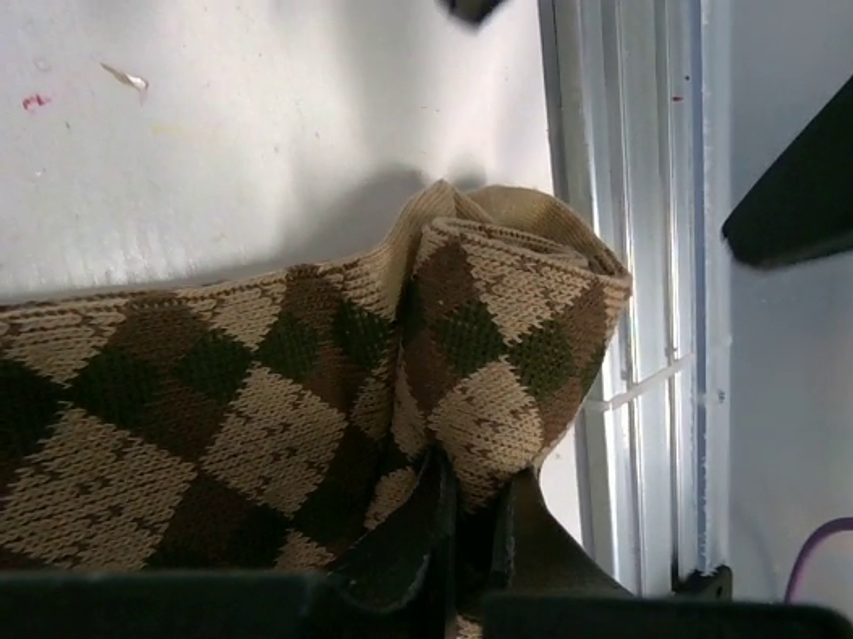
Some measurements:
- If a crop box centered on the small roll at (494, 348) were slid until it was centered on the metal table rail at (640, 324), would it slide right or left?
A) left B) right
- B) right
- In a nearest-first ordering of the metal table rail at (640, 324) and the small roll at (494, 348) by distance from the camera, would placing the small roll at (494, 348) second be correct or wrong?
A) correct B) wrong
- B) wrong
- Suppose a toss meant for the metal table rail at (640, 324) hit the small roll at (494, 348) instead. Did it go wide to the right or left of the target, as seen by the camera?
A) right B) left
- B) left
